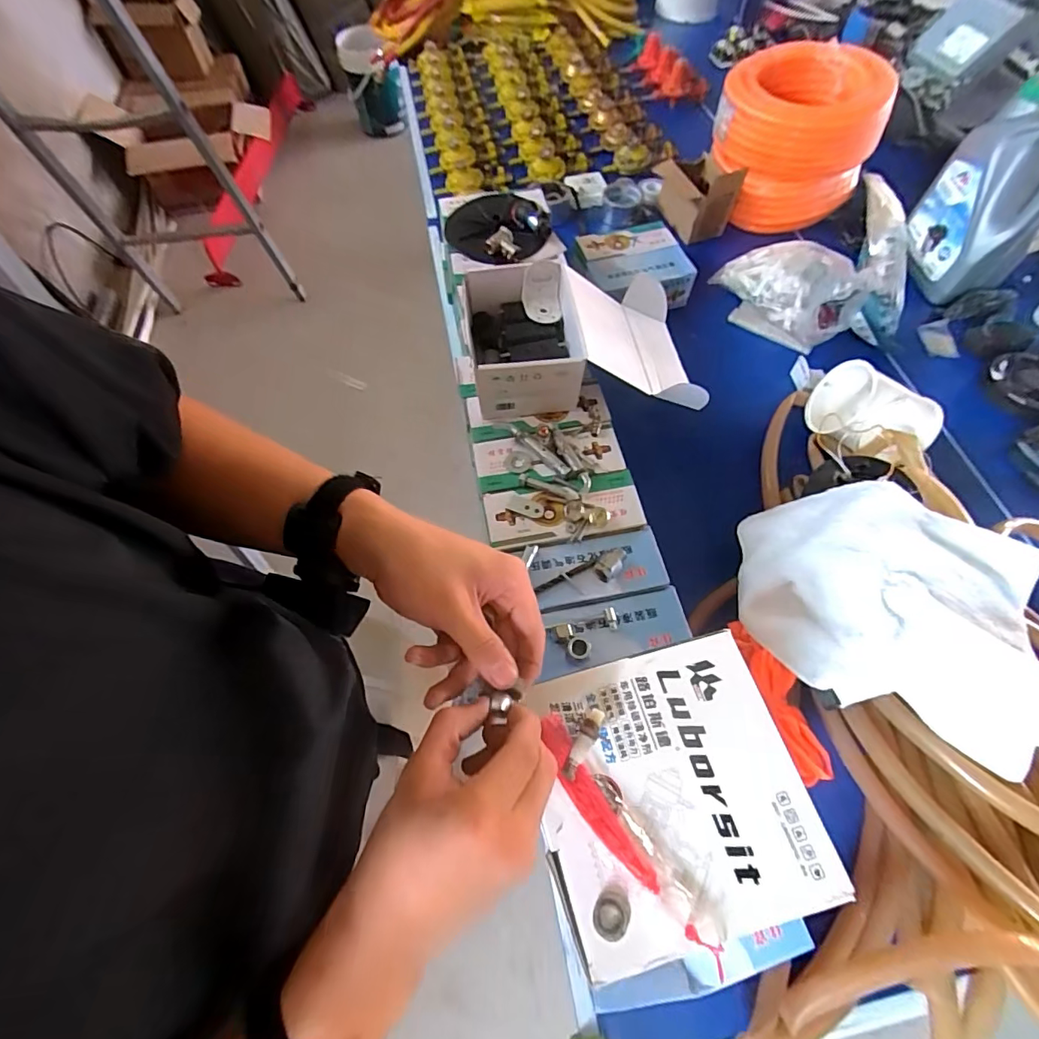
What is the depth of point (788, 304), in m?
0.85
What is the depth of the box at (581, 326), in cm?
65.8
